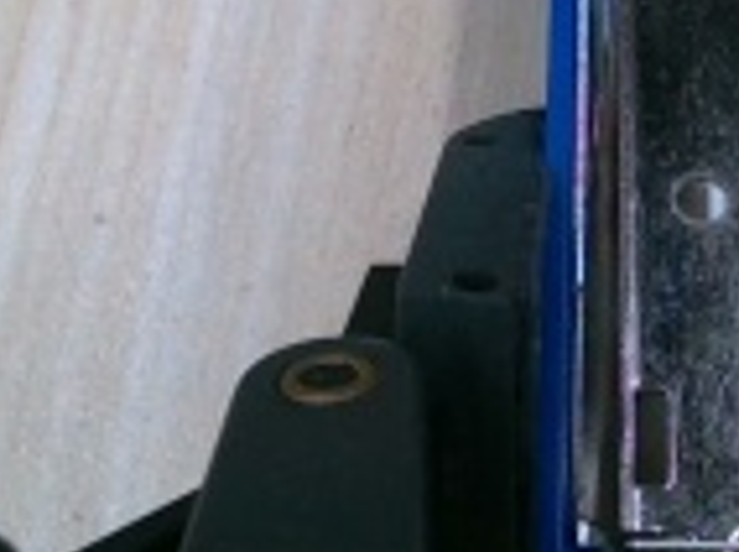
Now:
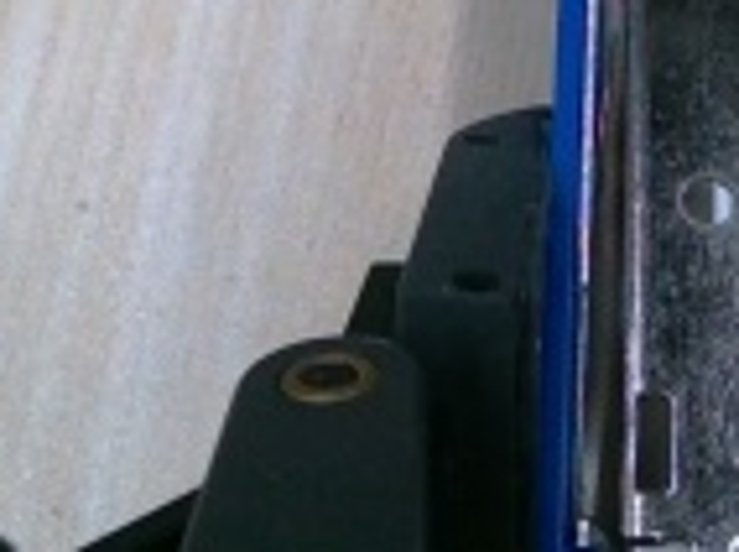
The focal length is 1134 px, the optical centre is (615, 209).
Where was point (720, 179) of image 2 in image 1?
[714, 178]
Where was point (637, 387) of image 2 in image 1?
[634, 383]
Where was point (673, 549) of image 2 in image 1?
[674, 542]
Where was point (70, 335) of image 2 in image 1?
[88, 345]
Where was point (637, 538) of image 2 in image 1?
[637, 532]
